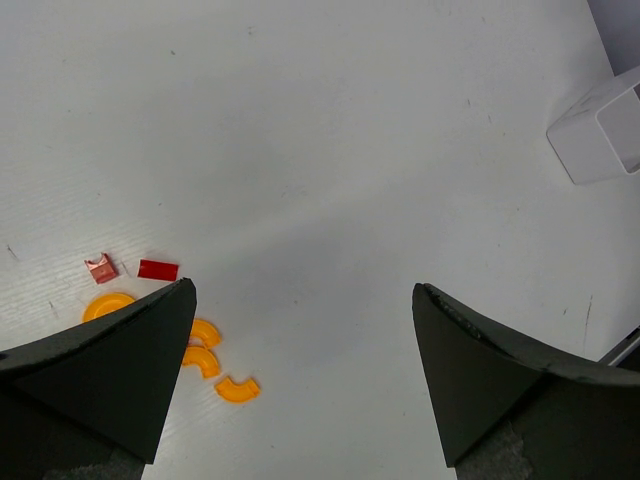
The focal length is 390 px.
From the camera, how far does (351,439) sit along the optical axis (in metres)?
0.408

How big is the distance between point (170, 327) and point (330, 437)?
0.331 metres

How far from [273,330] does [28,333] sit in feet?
0.676

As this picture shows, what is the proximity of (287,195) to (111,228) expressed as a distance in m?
0.166

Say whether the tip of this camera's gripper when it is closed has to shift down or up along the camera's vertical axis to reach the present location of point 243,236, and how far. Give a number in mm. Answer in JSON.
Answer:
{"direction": "up", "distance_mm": 24}

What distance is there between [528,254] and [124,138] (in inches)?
19.24

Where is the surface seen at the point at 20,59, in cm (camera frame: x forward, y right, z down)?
(32.8, -25.3, -15.5)

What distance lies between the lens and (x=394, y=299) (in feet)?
1.429

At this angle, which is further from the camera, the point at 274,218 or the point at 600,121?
the point at 600,121

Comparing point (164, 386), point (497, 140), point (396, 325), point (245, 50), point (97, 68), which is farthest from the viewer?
point (497, 140)

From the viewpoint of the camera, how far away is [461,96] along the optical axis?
19.11 inches

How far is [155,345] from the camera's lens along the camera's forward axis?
0.114 m

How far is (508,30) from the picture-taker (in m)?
0.520

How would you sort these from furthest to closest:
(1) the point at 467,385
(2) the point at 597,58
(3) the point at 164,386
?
(2) the point at 597,58, (3) the point at 164,386, (1) the point at 467,385

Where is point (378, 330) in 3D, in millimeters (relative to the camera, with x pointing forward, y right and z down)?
(426, 65, 96)

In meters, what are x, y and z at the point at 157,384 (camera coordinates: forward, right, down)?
(0.116, -0.048, 0.042)

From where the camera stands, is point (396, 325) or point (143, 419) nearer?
point (143, 419)

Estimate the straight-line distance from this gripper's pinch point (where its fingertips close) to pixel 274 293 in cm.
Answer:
24.6

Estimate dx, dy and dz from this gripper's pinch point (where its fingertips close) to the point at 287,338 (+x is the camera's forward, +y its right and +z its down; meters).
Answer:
(0.242, -0.025, 0.078)

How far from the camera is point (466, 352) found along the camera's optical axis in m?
0.098

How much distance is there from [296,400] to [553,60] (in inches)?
22.33

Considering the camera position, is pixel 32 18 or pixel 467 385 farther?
pixel 32 18

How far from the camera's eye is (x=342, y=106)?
428mm

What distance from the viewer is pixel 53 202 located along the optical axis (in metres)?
0.329

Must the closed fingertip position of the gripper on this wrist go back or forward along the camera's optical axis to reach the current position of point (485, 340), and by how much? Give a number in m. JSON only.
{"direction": "back", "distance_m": 0.058}

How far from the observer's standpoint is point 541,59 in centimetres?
53.8

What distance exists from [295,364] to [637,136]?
1.656 ft
